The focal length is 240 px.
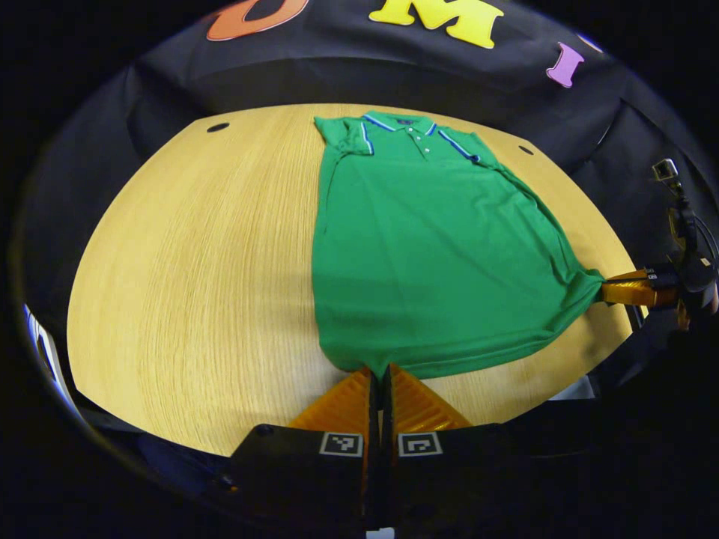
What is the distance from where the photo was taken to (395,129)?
1.277 ft

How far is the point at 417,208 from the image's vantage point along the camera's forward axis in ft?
0.852

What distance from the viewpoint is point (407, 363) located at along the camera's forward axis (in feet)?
0.537

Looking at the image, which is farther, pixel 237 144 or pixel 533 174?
pixel 533 174

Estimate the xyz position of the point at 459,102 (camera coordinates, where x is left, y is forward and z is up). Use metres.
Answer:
(-0.266, 0.480, 0.550)

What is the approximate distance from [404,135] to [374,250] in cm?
31.8

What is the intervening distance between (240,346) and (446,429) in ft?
0.514

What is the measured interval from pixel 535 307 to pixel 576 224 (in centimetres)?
29.5

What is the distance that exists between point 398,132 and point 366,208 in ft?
0.891

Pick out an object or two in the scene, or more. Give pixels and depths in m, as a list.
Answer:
- wooden table [192,284]: 0.184 m
- green shirt [425,247]: 0.228 m

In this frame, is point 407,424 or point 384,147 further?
point 384,147

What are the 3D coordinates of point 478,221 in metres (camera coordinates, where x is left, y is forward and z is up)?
(-0.142, 0.258, 0.066)

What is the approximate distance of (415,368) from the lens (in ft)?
0.532

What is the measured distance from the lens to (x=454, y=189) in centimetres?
29.1

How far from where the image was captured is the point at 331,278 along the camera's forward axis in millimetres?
200

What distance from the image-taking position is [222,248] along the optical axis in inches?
8.19

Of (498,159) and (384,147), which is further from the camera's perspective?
(498,159)

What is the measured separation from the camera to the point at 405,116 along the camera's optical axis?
448 mm
